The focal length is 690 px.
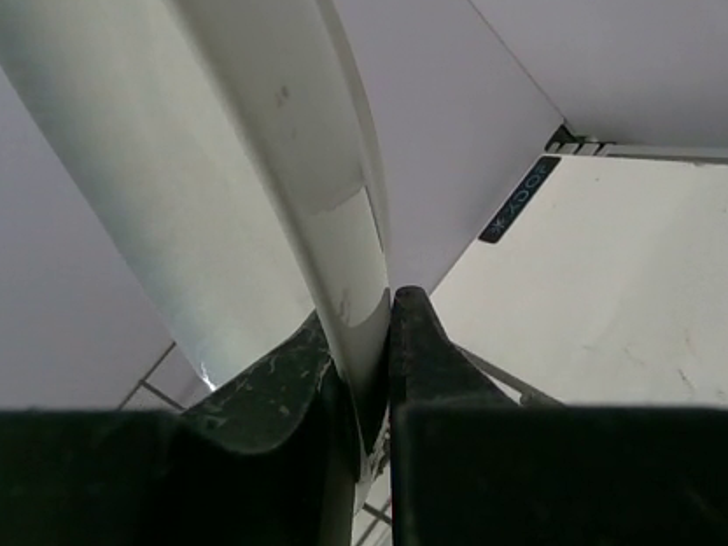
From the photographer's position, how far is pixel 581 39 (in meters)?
0.56

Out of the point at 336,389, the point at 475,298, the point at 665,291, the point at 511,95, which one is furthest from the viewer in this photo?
the point at 511,95

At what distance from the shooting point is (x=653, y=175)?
0.54 meters

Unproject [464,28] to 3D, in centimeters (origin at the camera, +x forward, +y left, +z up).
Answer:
(63.1, -9.5, 23.1)

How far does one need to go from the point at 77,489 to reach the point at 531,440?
21 millimetres

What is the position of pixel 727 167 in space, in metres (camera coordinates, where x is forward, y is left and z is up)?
(0.484, -0.267, 0.077)

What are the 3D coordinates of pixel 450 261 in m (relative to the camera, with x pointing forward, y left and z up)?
(0.675, -0.086, 0.012)

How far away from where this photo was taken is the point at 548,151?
69.5 centimetres

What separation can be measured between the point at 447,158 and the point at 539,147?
10.8cm

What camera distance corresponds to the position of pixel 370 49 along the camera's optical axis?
1.975 feet

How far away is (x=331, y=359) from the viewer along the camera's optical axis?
0.10 meters

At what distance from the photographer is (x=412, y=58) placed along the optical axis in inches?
24.35

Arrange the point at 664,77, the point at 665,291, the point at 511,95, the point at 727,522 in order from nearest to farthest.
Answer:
1. the point at 727,522
2. the point at 665,291
3. the point at 664,77
4. the point at 511,95

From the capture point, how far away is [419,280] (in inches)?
26.25

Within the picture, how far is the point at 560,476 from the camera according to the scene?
3.2 centimetres

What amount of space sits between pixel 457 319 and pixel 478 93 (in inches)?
8.66

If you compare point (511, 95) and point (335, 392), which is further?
point (511, 95)

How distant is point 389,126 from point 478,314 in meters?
0.19

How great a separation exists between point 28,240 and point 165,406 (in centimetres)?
17.1

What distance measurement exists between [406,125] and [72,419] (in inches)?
24.20

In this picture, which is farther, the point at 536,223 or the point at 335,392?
the point at 536,223

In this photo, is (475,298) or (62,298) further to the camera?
(475,298)

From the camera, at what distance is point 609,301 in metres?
0.49
